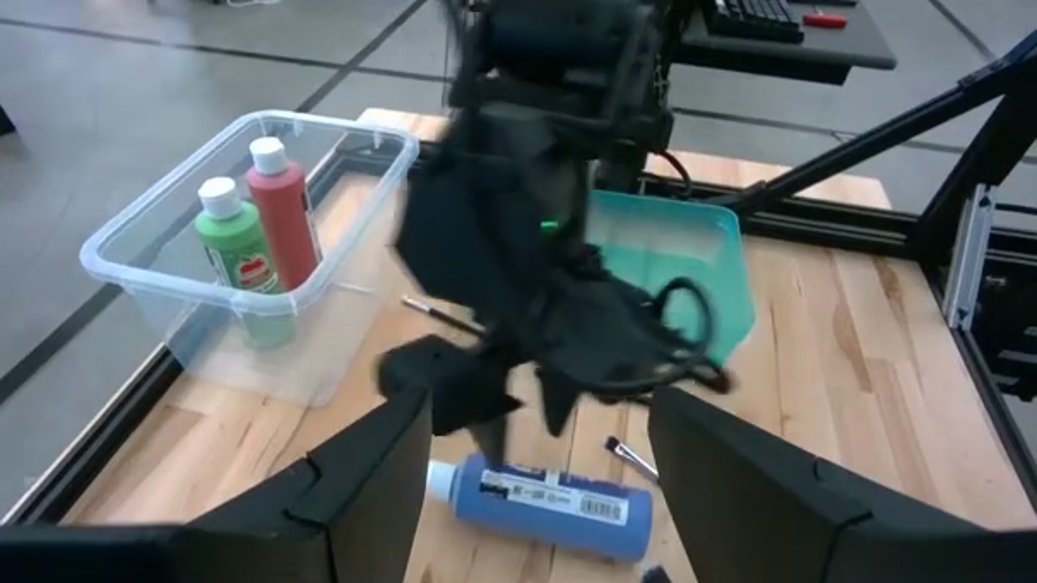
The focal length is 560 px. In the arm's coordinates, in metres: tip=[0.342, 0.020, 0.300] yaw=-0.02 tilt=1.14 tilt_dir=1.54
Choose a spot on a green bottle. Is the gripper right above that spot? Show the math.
Green bottle: pixel (237, 238)
Where the gripper would land: below the picture
Offset right in the picture: about -0.212 m
Offset up in the picture: about 0.290 m
Picture right, in the arm's axes = (cos(yaw), sin(yaw)) = (cos(-0.02), sin(-0.02)) = (1.000, -0.020)
Picture up, in the arm's axes = (-sin(yaw), cos(yaw)) = (0.020, 1.000)
Move = offset right * picture right + offset up * picture up = -0.212 * (1.000, -0.020) + 0.290 * (0.020, 1.000) = (-0.206, 0.294) m
Goal = tip + move = (0.342, 0.020) + (-0.206, 0.294) = (0.136, 0.314) m
Length of the move = sqrt((-0.206)^2 + 0.294^2) = 0.359 m
Lined up (within 0.02 m)? 0.359 >= 0.02, so no
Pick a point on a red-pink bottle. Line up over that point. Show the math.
Red-pink bottle: pixel (284, 202)
Where the gripper would land: below the picture
Offset right in the picture: about -0.189 m
Offset up in the picture: about 0.344 m
Picture right, in the arm's axes = (cos(yaw), sin(yaw)) = (cos(-0.02), sin(-0.02)) = (1.000, -0.020)
Picture up, in the arm's axes = (-sin(yaw), cos(yaw)) = (0.020, 1.000)
Move = offset right * picture right + offset up * picture up = -0.189 * (1.000, -0.020) + 0.344 * (0.020, 1.000) = (-0.182, 0.348) m
Goal = tip + move = (0.342, 0.020) + (-0.182, 0.348) = (0.160, 0.368) m
Length of the move = sqrt((-0.182)^2 + 0.348^2) = 0.393 m
Lined up to begin with (within 0.02 m)? 0.393 >= 0.02, so no
